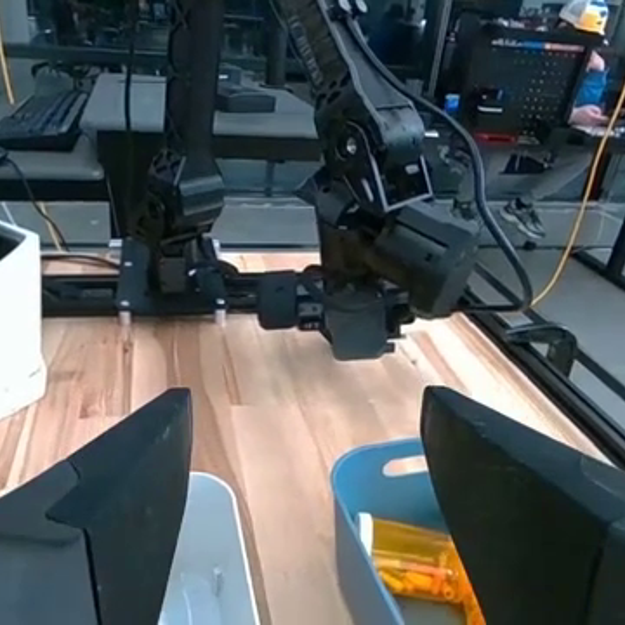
> in my own camera frame should I move up or down so I'm pointing straight at the orange medicine bottle
Down
> depth of the orange medicine bottle
~349 millimeters
> Relative to the TCP, is the orange medicine bottle off to the right? Write 1 for yes and 0 for no.
1
